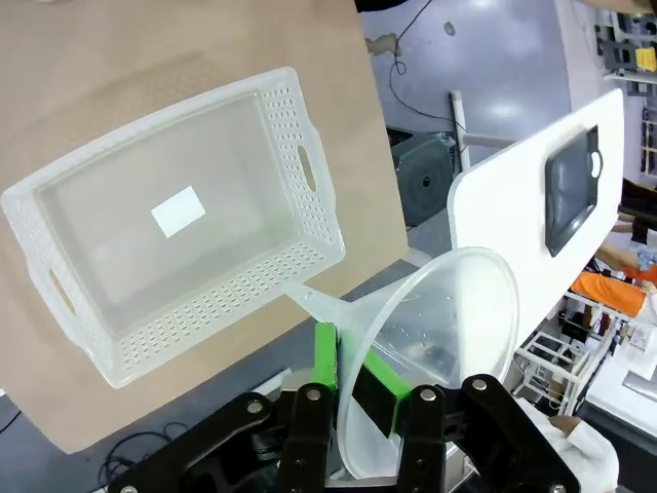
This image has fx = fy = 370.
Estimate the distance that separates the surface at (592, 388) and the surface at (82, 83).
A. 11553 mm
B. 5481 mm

B

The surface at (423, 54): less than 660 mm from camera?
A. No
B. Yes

A

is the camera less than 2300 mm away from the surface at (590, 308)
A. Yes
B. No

B

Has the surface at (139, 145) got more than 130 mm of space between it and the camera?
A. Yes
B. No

A

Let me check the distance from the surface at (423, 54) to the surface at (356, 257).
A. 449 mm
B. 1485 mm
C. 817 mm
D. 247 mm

B

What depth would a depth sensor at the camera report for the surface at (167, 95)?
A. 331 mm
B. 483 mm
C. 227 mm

A

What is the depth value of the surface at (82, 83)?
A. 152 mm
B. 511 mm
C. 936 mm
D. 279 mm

D

